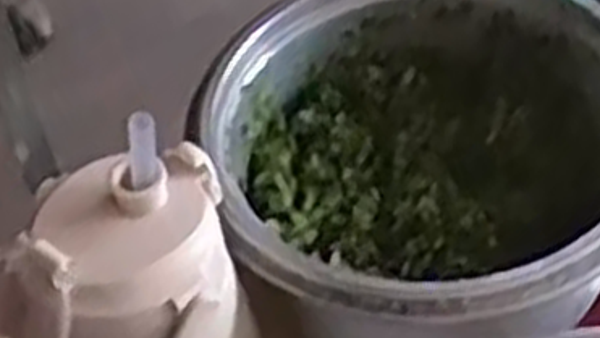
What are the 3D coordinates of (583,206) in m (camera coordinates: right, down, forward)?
(0.167, 0.022, 0.736)

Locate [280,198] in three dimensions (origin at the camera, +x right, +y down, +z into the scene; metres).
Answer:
(-0.011, 0.017, 0.723)

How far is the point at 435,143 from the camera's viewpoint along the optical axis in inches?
30.69

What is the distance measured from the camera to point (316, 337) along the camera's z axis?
69.2 centimetres

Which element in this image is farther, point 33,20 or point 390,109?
point 33,20

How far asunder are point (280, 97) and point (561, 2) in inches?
6.90

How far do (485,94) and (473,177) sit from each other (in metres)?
0.051

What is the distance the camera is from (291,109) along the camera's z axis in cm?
76.5

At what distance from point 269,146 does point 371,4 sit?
0.107m

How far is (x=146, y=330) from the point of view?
56.4 centimetres

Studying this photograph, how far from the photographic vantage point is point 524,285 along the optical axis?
1.929 feet

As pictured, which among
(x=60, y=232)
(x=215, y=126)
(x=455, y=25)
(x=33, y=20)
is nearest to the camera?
(x=60, y=232)

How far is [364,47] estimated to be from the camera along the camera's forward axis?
78.6 cm

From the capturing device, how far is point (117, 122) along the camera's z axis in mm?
2438

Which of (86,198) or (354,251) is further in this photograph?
(354,251)

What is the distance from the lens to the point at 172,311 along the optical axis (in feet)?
1.850

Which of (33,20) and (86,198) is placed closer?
(86,198)

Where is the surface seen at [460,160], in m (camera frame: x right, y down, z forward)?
(0.098, -0.005, 0.773)

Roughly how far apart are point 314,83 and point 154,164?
22.1cm

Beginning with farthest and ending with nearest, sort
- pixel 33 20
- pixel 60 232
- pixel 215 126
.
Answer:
pixel 33 20 > pixel 215 126 > pixel 60 232

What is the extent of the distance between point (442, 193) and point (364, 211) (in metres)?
0.045

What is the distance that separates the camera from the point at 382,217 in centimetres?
71.2

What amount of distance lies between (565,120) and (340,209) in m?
0.145
